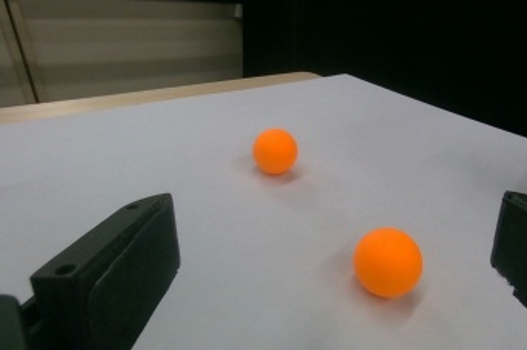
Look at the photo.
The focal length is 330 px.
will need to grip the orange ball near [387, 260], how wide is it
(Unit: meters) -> 0.038 meters.
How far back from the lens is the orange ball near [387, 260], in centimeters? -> 18.2 centimeters.
